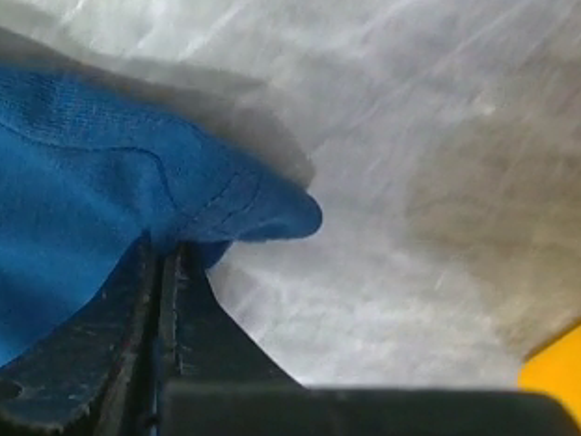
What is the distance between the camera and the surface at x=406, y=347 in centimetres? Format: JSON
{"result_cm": 18.6}
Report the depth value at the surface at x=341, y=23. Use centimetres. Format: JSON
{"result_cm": 12.0}
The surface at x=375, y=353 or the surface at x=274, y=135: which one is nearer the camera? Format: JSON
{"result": "surface at x=274, y=135"}
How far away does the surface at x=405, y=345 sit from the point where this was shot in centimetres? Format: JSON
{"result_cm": 18.5}
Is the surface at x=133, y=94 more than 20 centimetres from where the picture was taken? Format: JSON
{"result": false}
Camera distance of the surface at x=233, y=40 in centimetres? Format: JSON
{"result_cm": 12.0}
